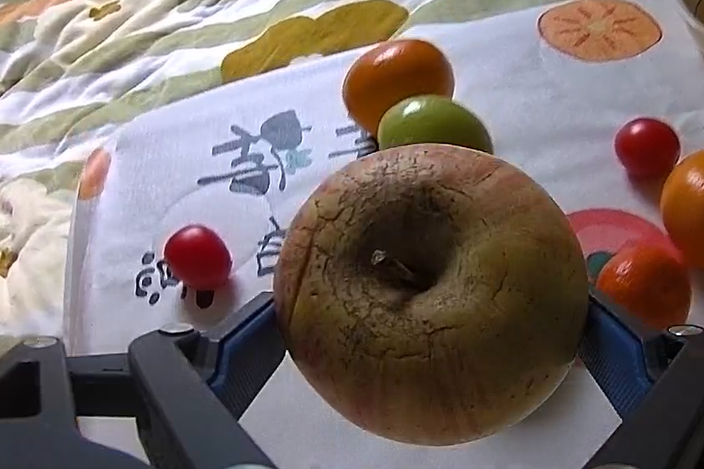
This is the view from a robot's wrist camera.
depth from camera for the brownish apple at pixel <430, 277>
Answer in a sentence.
It's about 12.4 centimeters away.

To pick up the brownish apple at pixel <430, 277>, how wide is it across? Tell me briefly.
Just about 6.5 centimeters.

